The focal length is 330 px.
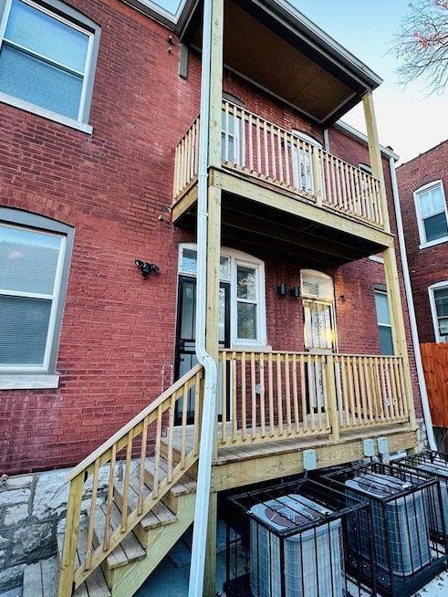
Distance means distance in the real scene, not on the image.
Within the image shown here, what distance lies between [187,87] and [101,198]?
271cm

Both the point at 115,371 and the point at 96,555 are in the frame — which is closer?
the point at 96,555

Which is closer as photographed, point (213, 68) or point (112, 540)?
point (112, 540)

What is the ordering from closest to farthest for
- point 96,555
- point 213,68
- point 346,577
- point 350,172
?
point 96,555 < point 346,577 < point 213,68 < point 350,172

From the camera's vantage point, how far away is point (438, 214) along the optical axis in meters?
10.2

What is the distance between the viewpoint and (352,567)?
3.44 meters

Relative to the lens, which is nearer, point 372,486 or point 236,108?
point 372,486

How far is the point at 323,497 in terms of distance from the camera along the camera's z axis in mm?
3878

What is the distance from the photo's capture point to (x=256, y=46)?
18.2ft

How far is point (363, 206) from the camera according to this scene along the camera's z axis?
5769mm

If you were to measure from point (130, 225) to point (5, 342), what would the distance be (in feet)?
6.78

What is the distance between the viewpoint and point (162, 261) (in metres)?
4.72

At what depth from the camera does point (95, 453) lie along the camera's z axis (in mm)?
2584

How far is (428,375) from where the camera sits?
791 cm

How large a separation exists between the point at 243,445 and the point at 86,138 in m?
4.41

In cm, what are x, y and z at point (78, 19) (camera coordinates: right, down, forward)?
(-211, -404, 471)

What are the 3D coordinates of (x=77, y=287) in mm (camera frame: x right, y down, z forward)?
(-1800, -148, 4066)

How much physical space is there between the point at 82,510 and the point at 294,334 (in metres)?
3.99

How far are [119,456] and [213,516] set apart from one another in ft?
4.62

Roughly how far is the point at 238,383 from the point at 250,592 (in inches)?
104

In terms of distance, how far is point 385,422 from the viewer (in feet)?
15.5

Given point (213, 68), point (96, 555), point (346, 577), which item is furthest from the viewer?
point (213, 68)

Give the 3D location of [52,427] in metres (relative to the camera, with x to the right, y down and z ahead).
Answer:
(-1.88, 1.41, 3.68)
